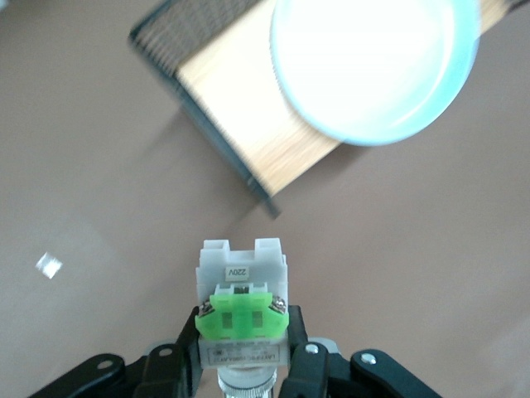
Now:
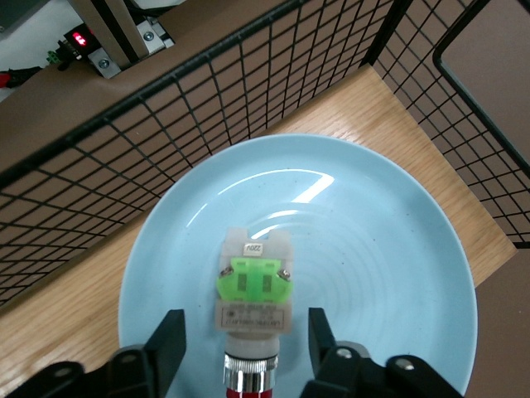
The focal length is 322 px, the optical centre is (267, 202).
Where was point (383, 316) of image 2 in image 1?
[421, 52]
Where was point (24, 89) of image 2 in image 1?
out of view
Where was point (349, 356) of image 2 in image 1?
on the gripper
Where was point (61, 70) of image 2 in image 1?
out of view
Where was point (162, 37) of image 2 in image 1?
out of view
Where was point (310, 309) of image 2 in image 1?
on the gripper
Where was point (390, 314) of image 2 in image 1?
[425, 51]
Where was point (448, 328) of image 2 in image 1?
[460, 55]
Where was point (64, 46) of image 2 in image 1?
out of view
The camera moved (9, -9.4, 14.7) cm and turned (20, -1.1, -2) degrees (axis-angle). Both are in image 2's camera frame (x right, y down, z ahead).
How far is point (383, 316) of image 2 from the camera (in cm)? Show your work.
In image 1: (421, 52)
Lens distortion: small
With the camera's turn undone = (421, 52) rotated by (-20, 1.1, 2) degrees = (418, 178)
Disparity in y = 178 - 316 = -138 px
Pixels from centre = 178 - 202 = -24 px
Depth = (focal length * move down - pixels from centre * move ahead) / disparity = (322 * (-9.4) - (-24) * 14.7) / (-138) = (-3026.8 - (-352.8)) / (-138) = -2674 / (-138) = 19.4 cm
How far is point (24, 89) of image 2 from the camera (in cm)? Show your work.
In image 1: out of view, so can't triangulate
Estimated depth ≈ 38.8 cm
